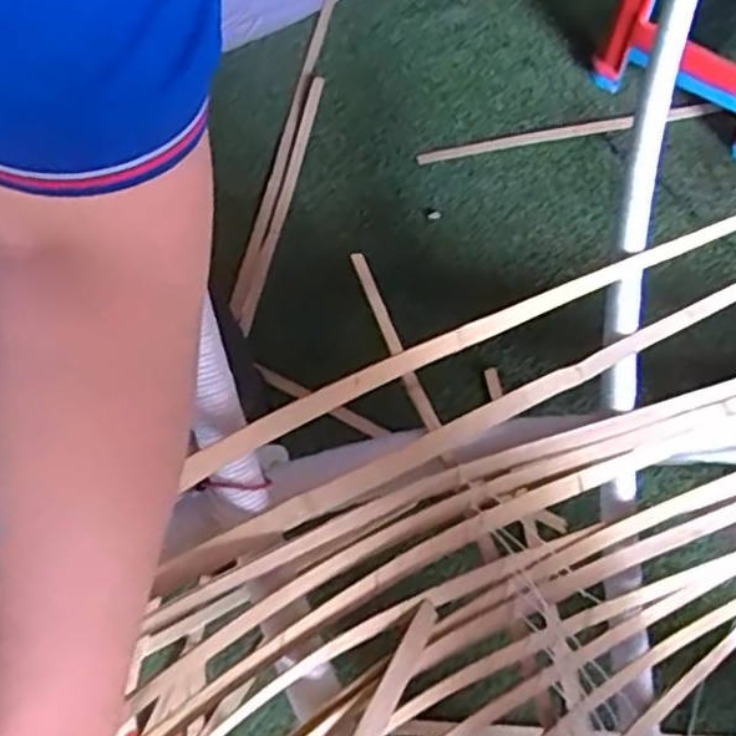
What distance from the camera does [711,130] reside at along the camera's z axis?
1.37m

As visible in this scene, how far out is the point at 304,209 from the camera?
141.2cm

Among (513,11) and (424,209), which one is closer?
(424,209)

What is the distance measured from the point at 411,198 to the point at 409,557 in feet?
2.73

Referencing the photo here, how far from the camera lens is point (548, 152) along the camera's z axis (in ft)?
4.57

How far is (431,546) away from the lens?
29.54 inches

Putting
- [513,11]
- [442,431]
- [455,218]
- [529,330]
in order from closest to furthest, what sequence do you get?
1. [442,431]
2. [529,330]
3. [455,218]
4. [513,11]

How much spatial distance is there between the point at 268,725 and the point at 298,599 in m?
0.54

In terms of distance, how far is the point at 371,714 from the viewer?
0.65 m

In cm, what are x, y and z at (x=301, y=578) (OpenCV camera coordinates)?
(-5.1, 16.3, 65.7)

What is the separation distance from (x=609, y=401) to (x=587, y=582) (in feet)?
0.67

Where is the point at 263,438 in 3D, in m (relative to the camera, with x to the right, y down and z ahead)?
(-0.079, 0.052, 0.625)

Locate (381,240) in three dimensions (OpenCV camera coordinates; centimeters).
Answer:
(2.4, -21.5, 133.4)

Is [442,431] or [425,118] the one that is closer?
[442,431]

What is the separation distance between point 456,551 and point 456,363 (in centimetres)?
52.5

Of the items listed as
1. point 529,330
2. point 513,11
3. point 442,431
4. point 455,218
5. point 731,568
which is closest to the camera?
point 442,431

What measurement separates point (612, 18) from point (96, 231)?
136.7 cm

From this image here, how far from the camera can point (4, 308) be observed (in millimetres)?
311

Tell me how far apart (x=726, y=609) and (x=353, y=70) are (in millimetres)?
1136

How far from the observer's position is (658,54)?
1029 mm

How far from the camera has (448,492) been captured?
2.560 ft

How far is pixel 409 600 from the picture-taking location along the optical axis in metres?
0.70

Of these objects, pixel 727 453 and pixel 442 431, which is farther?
pixel 727 453
